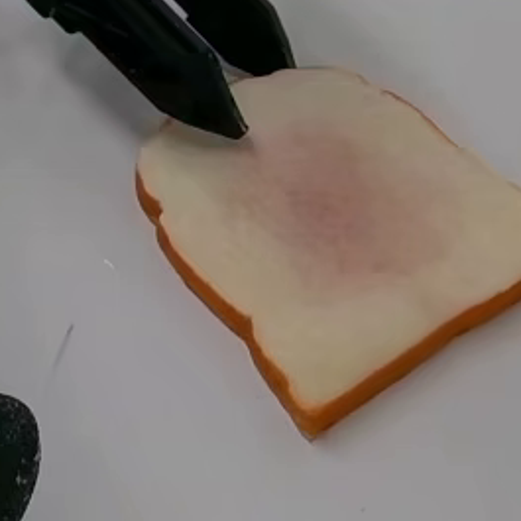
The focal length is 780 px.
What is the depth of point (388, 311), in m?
0.23
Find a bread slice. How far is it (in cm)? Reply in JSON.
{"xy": [343, 234], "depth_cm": 24.6}
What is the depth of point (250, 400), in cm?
23.2
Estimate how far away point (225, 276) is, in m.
0.24
